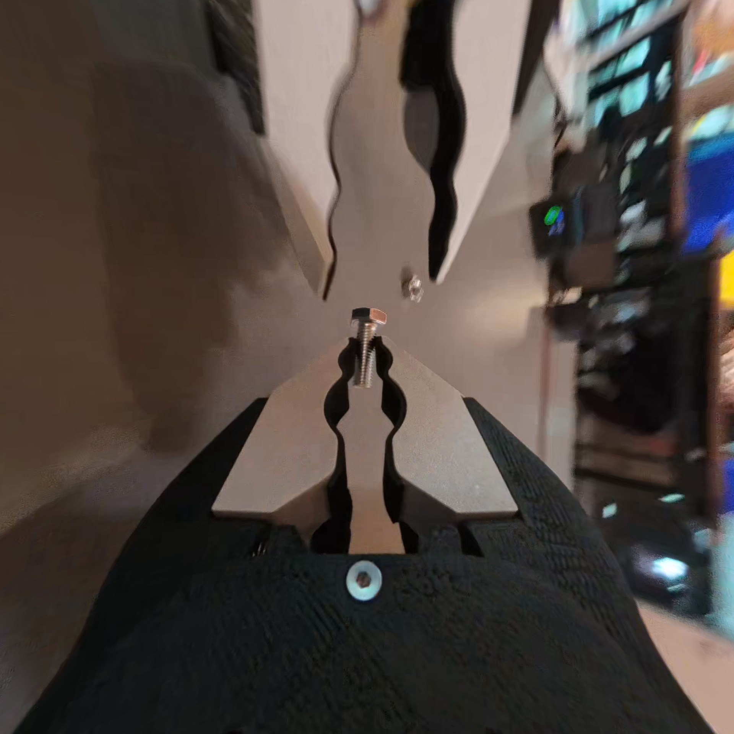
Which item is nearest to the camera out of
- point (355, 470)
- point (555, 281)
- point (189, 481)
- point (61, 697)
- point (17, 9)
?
point (61, 697)

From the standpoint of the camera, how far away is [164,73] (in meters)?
0.135

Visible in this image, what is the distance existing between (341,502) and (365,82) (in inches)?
11.32

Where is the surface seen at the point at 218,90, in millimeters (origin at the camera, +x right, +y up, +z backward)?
(-72, 135, -150)

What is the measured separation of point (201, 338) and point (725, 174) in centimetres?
205.4

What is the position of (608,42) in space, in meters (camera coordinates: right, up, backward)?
(0.367, 0.493, -0.468)

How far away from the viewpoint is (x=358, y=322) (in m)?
0.148

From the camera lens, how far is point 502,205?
0.362 meters

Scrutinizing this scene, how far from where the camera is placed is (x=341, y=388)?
0.103 metres

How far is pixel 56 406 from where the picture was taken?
0.369 ft

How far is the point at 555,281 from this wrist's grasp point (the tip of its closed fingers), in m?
0.473

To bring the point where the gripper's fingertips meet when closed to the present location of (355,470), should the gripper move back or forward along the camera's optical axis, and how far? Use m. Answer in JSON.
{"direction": "forward", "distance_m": 0.059}

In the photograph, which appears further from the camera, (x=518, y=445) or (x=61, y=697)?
(x=518, y=445)

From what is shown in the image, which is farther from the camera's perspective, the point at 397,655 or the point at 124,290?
the point at 124,290

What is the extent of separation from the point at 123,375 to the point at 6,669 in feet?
0.341

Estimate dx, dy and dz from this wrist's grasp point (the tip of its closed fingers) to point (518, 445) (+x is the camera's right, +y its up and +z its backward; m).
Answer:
(0.040, -0.034, 0.074)

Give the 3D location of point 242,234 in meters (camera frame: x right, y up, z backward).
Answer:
(-0.064, 0.068, -0.158)

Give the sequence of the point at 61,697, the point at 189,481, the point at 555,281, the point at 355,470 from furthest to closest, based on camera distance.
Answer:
the point at 555,281 → the point at 355,470 → the point at 189,481 → the point at 61,697

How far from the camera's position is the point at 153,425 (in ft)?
0.436

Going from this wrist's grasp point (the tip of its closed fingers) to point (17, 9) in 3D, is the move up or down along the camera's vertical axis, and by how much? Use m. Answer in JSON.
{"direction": "up", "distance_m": 0.109}

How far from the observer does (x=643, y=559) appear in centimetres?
294.8

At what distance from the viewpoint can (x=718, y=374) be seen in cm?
114.9

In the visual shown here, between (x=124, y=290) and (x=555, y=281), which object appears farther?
(x=555, y=281)

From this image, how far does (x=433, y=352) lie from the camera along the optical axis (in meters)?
0.272

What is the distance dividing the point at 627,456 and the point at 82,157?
13.717 feet

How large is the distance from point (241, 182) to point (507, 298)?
31.9 centimetres
